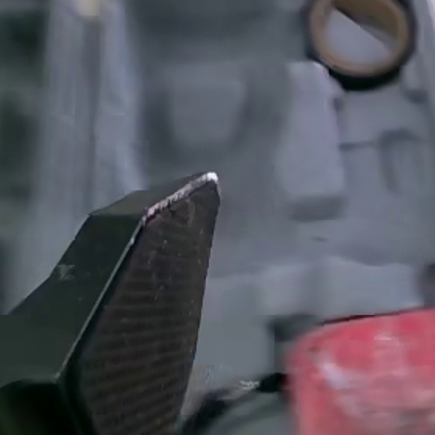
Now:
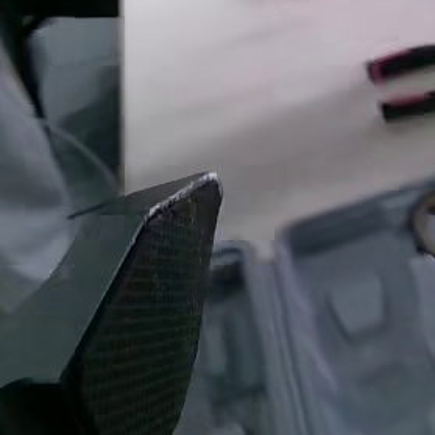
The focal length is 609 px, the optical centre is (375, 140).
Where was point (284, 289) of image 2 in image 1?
[100, 61]
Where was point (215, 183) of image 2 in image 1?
on the gripper
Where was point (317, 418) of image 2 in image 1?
hidden
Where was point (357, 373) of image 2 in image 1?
hidden
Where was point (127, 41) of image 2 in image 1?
out of view
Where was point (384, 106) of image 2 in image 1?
out of view
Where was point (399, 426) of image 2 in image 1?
[218, 280]
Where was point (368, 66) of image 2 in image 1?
out of view
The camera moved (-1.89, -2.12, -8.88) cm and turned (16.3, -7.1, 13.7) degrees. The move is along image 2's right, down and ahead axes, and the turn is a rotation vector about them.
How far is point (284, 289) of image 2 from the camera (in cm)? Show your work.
Match in image 1: (100, 61)
Lens distortion: small
Corrected for the turn = (100, 61) rotated by (-16.3, 7.1, -13.7) degrees = (192, 291)
Disparity in x = 192 − 284 = -92 px
Pixels from centre = 192 − 375 = -183 px
Depth = (focal length × move right − pixels from centre × move ahead) ÷ disparity = (609 × (-1.89) − (-183) × (-8.88)) ÷ (-92) = (-1151.01 − 1625.04) ÷ (-92) = -2776.05 ÷ (-92) = 30.2 cm
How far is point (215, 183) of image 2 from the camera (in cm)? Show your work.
Match in image 1: it moves with the camera, so can't triangulate
Depth by eye ≈ 10.3 cm
